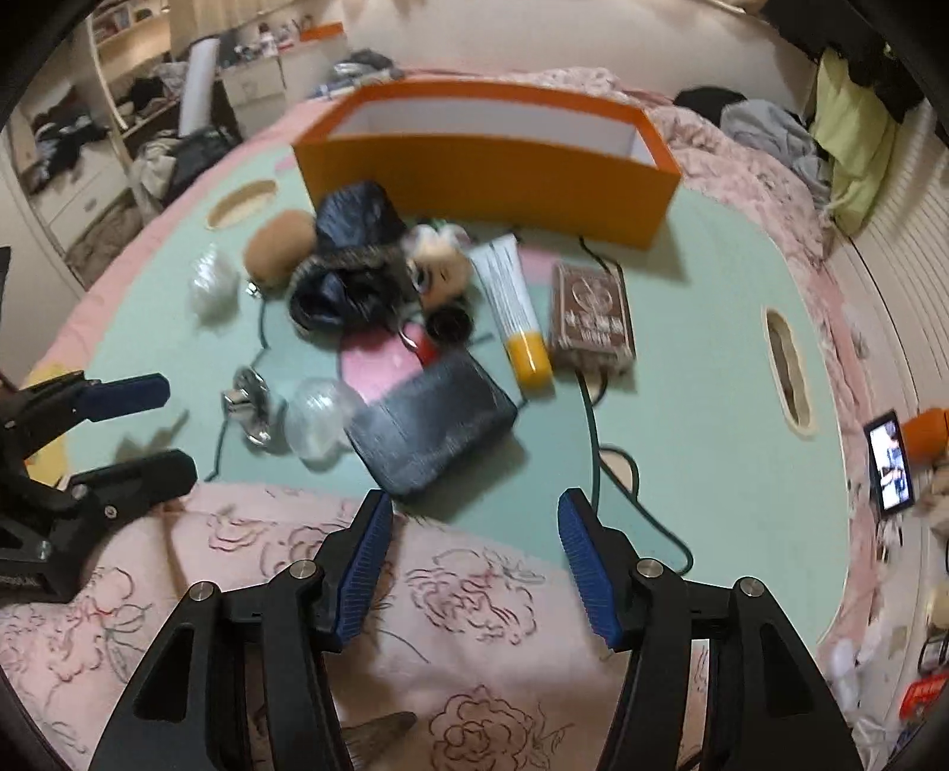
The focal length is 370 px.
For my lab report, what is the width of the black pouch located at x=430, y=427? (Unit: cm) 3.8
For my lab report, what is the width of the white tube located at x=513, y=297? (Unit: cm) 1.8
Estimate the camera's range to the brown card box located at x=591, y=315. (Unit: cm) 16.1
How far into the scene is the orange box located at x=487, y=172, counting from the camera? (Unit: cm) 18.0
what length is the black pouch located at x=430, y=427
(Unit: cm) 5.7
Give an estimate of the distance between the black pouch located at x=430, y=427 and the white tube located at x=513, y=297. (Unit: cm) 8.0
